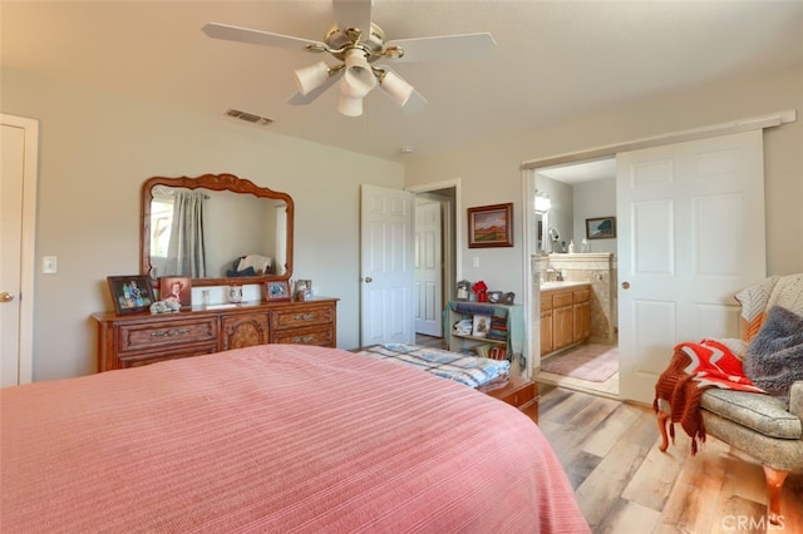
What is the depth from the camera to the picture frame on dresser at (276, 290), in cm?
344.1
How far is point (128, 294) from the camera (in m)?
2.654
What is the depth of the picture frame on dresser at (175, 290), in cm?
288.3
